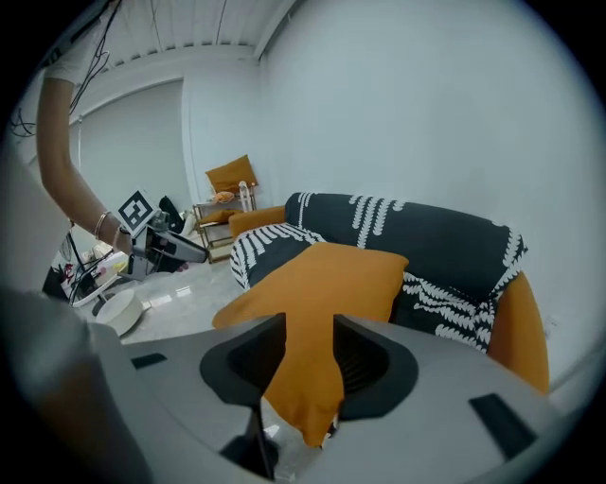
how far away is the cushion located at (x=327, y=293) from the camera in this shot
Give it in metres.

Approx. 0.335 metres.

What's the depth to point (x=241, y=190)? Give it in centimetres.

Approx. 156.5 centimetres.

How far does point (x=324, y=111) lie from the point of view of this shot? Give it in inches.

Approx. 32.1 inches.

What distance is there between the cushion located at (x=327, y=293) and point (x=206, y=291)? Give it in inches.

Approx. 52.7 inches.

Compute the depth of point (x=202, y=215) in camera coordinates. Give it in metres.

Approx. 1.529 metres.

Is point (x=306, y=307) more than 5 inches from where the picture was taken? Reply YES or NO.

YES.

